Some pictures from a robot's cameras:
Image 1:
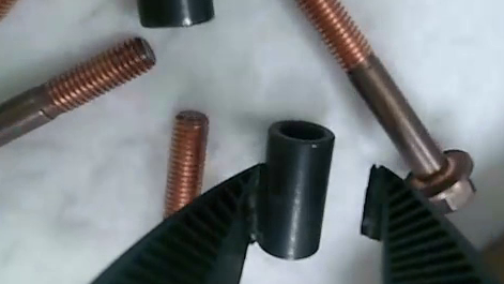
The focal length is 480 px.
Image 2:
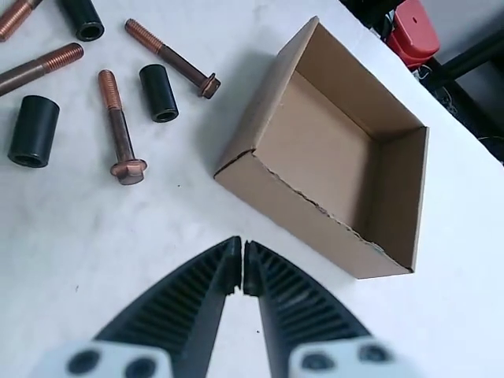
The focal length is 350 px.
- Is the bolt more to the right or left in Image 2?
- left
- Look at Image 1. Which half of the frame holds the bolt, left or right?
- right
